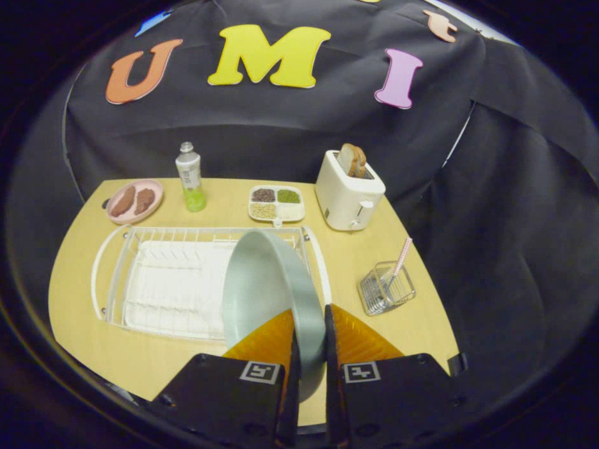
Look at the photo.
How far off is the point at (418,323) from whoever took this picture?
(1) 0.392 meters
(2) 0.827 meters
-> (1) 0.392 meters
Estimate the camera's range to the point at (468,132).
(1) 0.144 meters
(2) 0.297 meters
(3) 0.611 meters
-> (3) 0.611 meters
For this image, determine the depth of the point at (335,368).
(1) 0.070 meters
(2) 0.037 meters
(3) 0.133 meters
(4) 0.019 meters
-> (1) 0.070 meters
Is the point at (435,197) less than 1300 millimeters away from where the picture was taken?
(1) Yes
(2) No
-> (1) Yes
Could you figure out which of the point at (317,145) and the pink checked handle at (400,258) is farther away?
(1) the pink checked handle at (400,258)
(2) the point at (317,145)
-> (2) the point at (317,145)
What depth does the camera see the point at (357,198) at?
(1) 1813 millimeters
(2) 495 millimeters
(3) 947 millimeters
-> (2) 495 millimeters
